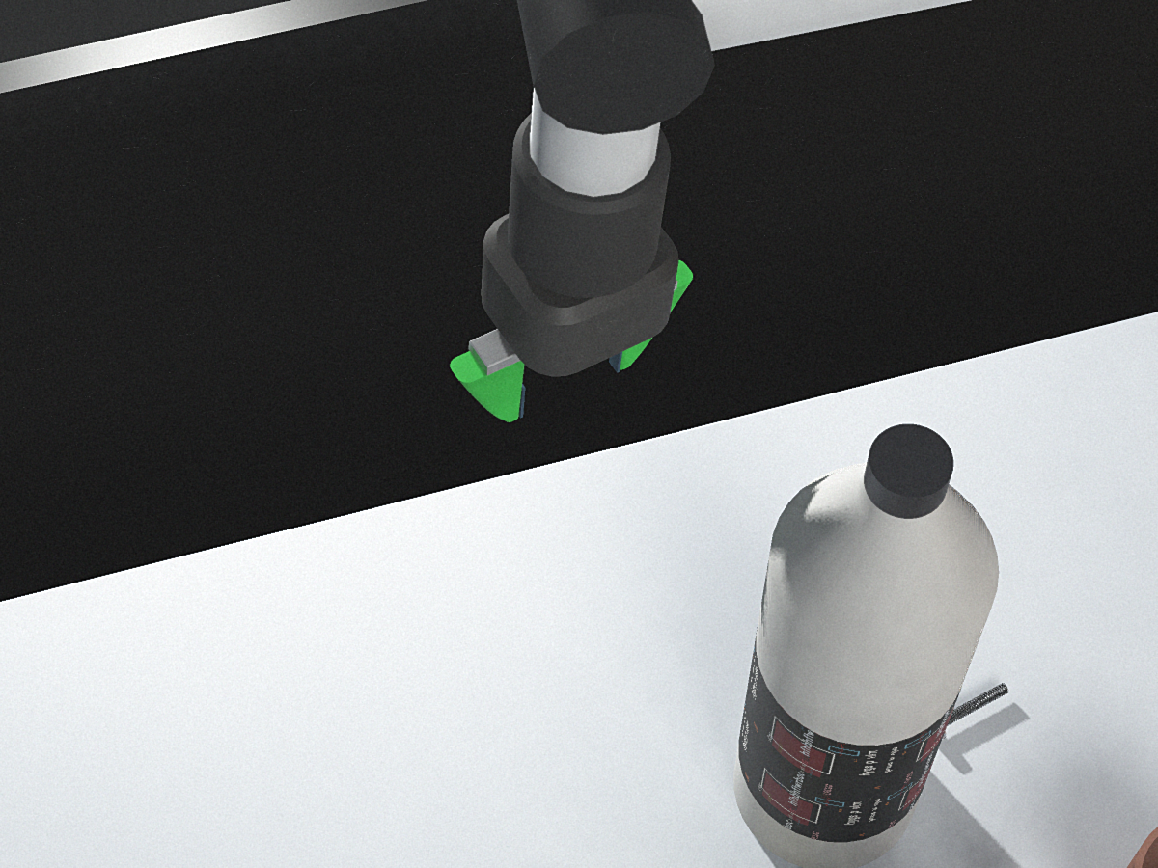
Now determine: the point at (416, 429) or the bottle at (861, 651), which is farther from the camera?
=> The point at (416, 429).
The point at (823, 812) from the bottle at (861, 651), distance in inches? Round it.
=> 6 in.
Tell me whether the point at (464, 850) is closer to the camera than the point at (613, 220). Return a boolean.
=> False
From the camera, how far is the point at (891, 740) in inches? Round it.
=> 34 in.
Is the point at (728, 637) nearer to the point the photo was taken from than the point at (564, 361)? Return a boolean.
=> False
